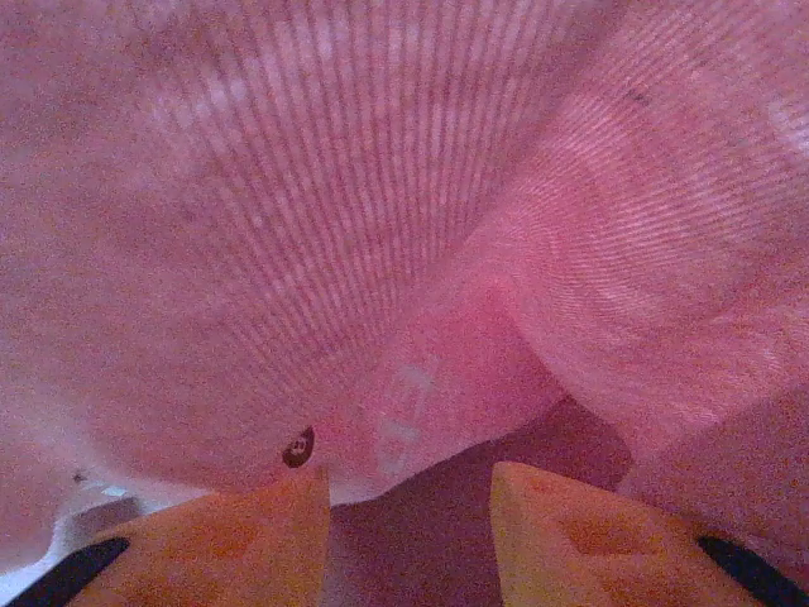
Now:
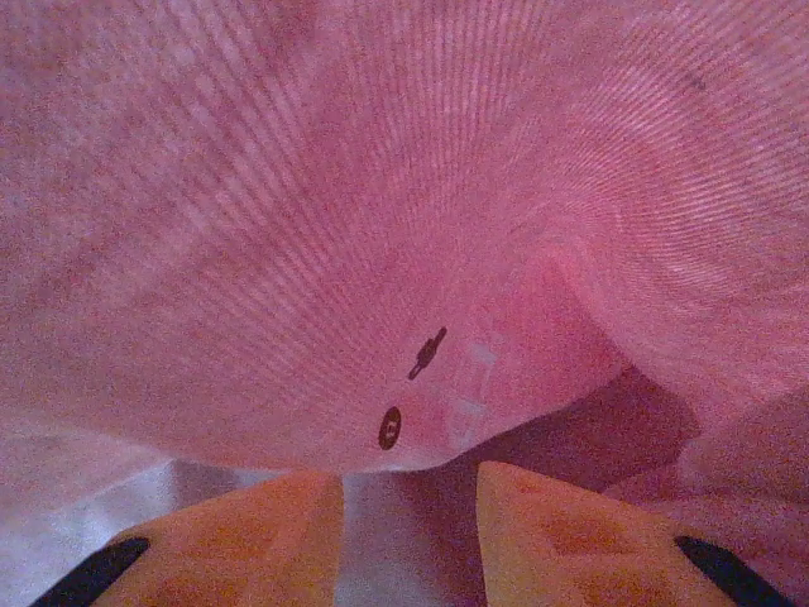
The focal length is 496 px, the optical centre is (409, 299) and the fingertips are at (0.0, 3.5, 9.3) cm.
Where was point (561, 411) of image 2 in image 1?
[498, 438]
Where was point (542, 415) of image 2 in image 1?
[481, 443]
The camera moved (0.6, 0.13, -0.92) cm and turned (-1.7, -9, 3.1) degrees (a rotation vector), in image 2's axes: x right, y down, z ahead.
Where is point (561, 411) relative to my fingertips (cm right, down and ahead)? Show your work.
Same point in image 1: (498, 438)
Lens distortion: small
Without the rotation = (498, 438) rotated by (1.7, 9, -3.1) degrees = (588, 421)
Parallax in x = 588 - 561 = 27 px
Pixels from centre = 588 - 409 = 179 px
Depth = (focal length * move right - pixels from centre * move ahead) / parallax = (496 * 0.6 - 179 * (-0.92)) / 27 = (297.6 - (-164.68)) / 27 = 462.28 / 27 = 17.1 cm
Right of the camera = (x - centre x) * depth / focal length = (561 - 409) * 17.1 / 496 = 5.2 cm
Down from the camera = (y - centre y) * depth / focal length = (411 - 299) * 17.1 / 496 = 3.9 cm
Offset = (right, down, depth) - fingertips = (5.2, 3.9, 17.1) - (0.0, 3.5, 9.3) = (5.2, 0.4, 7.8) cm
If I closed now, would that point be between the fingertips? no
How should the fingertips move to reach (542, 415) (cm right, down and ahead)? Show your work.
Same point in image 1: (481, 443)
Lens distortion: small
Without the rotation = (481, 443) rotated by (1.7, 9, -3.1) degrees = (570, 426)
Parallax in x = 570 - 542 = 28 px
Pixels from centre = 570 - 409 = 161 px
Depth = (focal length * move right - pixels from centre * move ahead) / parallax = (496 * 0.6 - 161 * (-0.92)) / 28 = (297.6 - (-148.12)) / 28 = 445.72 / 28 = 15.9 cm
Right of the camera = (x - centre x) * depth / focal length = (542 - 409) * 15.9 / 496 = 4.3 cm
Down from the camera = (y - centre y) * depth / focal length = (415 - 299) * 15.9 / 496 = 3.7 cm
Offset = (right, down, depth) - fingertips = (4.3, 3.7, 15.9) - (0.0, 3.5, 9.3) = (4.3, 0.2, 6.6) cm
If I closed now, would that point be between the fingertips? no
